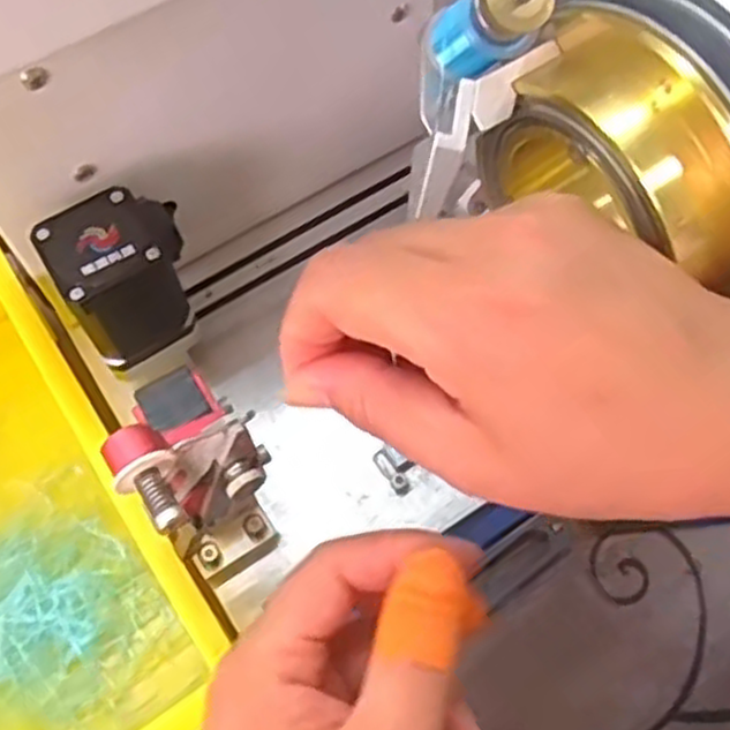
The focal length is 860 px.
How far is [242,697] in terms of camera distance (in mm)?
235

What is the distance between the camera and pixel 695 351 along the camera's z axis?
203 mm

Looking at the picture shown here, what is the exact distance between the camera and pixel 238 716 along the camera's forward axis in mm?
234

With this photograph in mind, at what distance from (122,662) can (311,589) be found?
0.502 ft

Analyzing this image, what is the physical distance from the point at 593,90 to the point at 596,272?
0.081m

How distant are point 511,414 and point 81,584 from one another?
0.238 m

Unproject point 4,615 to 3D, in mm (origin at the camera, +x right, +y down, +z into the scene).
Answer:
(-145, 100, 349)

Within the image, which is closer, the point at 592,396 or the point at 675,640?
the point at 592,396

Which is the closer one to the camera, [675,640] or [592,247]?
[592,247]

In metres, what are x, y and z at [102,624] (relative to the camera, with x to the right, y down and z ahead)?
(-0.109, 0.107, 0.361)

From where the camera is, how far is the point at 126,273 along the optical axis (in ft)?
1.045

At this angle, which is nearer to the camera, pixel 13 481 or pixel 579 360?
pixel 579 360

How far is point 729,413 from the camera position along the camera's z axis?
19.7 cm

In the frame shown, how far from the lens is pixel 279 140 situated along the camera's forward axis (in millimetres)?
393

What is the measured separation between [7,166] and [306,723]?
0.706ft

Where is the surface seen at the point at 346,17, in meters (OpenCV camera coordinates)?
(-0.008, -0.150, 0.368)

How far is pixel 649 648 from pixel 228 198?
268mm

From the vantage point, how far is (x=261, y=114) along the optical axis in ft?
1.267

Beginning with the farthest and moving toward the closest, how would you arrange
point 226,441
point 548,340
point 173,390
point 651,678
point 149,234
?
point 651,678
point 149,234
point 173,390
point 226,441
point 548,340

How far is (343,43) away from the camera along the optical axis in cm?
37.4

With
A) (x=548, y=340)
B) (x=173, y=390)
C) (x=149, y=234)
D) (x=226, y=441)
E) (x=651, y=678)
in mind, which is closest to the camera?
(x=548, y=340)

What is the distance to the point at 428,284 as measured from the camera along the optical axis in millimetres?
203

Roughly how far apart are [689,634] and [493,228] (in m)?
0.239
